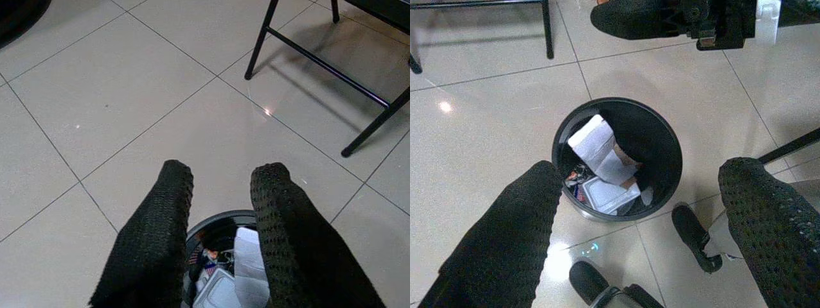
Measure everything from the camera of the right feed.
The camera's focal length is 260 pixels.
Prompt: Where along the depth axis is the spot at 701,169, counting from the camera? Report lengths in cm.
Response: About 77.6 cm.

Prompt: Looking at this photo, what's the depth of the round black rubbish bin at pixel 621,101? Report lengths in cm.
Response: Roughly 52.9 cm from the viewpoint.

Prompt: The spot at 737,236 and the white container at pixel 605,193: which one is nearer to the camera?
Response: It's the spot at 737,236.

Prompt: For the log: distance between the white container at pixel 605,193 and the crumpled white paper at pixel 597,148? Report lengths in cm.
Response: approx 14.1 cm

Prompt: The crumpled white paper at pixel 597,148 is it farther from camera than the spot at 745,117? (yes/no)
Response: no

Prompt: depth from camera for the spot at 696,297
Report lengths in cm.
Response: About 64.7 cm.

